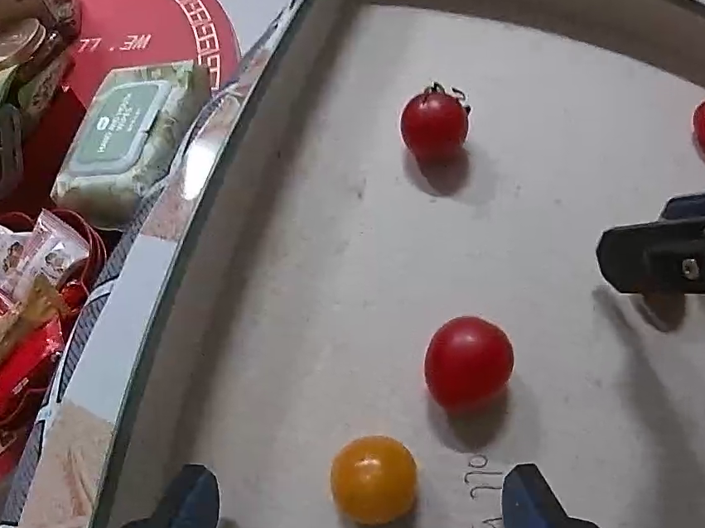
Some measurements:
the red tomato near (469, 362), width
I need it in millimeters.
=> 23 mm
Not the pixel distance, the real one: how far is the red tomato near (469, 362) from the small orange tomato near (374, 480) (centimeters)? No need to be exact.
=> 4 cm
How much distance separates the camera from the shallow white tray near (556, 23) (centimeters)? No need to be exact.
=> 19 cm
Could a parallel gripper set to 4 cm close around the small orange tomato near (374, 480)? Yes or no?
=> Yes
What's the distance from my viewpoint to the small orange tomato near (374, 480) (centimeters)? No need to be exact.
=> 12 cm
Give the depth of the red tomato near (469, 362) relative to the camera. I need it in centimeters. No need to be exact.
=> 12 cm
